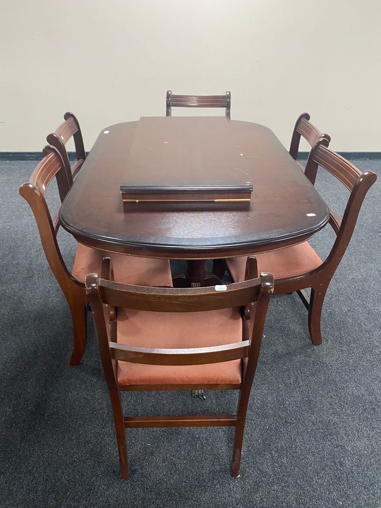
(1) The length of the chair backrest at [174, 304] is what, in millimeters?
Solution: 410 mm
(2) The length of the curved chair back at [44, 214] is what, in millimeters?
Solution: 492 mm
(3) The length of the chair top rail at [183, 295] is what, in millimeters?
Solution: 398 mm
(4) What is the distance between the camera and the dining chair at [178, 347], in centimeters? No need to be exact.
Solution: 136 cm
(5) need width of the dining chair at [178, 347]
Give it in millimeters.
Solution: 474 mm
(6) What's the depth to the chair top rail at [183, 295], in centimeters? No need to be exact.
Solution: 103 cm
